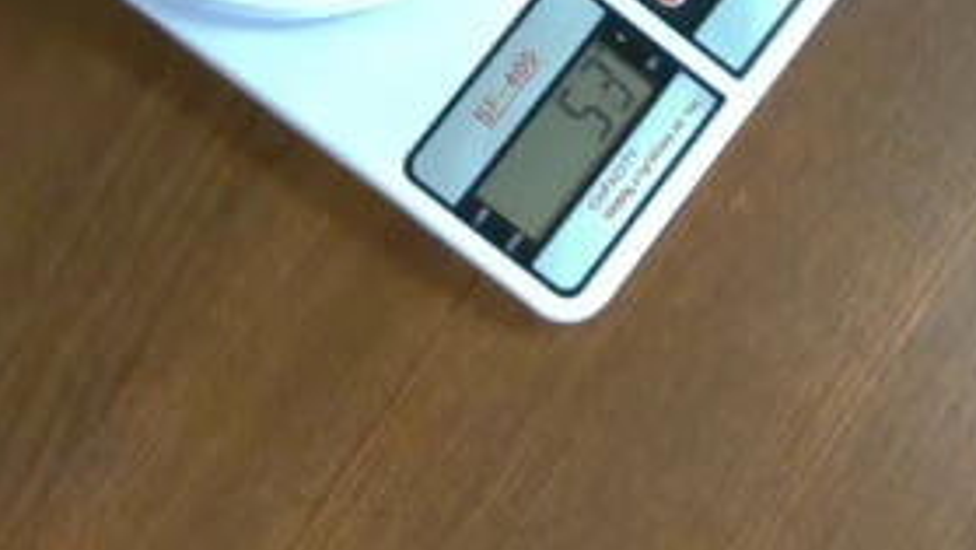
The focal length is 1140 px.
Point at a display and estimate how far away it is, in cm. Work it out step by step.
Position in the image: (596, 103)
Edge pixels: (508, 217), (626, 61)
Span in pixels = √((626 − 508)² + (217 − 61)²) = 196 px
Real span ≈ 5.1 cm
Depth = focal length × real span ÷ span in pixels = 1140 × 5.1 ÷ 196 = 29.7 cm
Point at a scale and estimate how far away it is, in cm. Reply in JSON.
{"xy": [519, 33], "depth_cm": 29.2}
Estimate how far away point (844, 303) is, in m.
0.308
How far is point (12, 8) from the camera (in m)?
0.313
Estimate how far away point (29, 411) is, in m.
0.300
